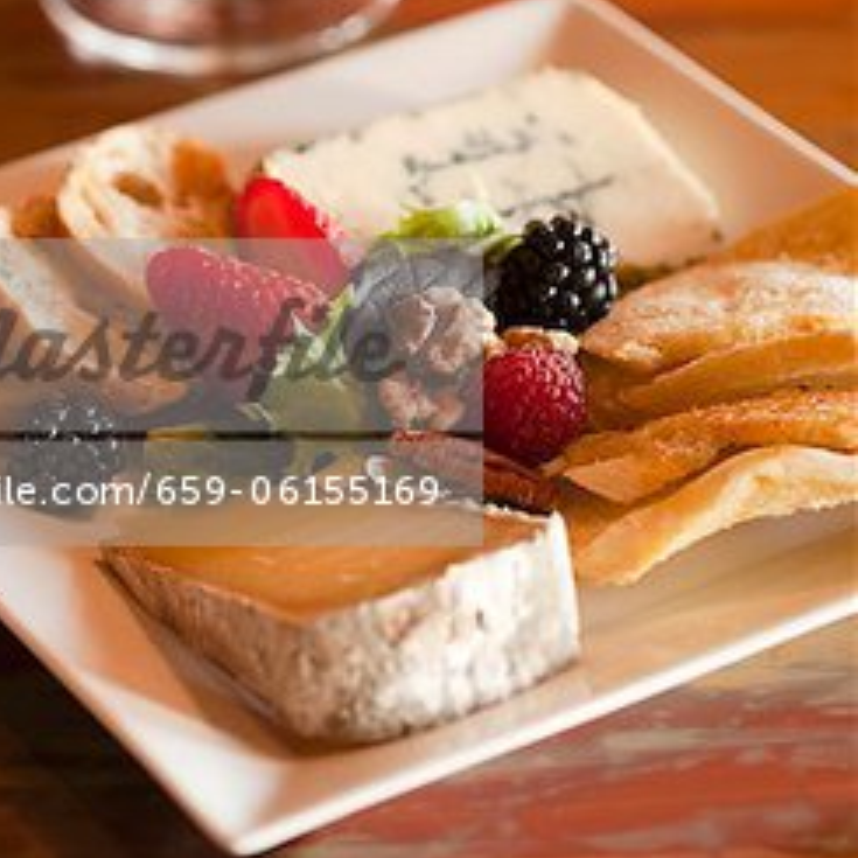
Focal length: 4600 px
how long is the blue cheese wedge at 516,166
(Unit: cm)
8.7 cm
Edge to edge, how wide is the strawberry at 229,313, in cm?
2.2 cm
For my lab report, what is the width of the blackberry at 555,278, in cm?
2.2 cm
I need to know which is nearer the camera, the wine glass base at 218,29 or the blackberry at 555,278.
the blackberry
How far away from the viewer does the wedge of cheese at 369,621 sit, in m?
0.749 m
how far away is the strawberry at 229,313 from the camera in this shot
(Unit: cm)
83.8 cm
